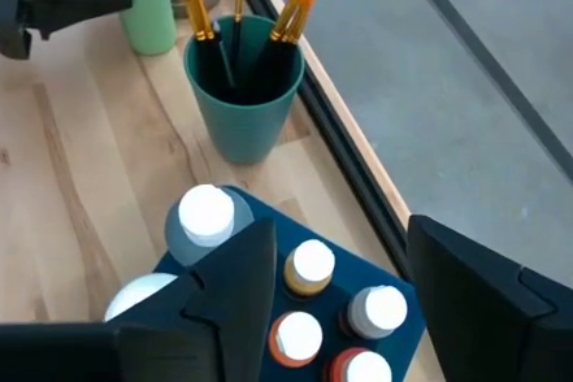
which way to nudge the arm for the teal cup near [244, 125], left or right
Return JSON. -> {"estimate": "left"}
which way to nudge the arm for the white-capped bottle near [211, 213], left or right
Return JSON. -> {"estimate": "left"}
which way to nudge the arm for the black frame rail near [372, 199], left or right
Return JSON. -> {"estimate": "right"}
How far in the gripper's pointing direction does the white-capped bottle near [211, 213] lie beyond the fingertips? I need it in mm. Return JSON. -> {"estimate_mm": 94}
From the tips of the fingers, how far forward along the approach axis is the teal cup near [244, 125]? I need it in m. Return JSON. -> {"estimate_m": 0.208}
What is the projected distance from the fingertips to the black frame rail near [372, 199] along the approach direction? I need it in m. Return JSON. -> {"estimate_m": 0.258}
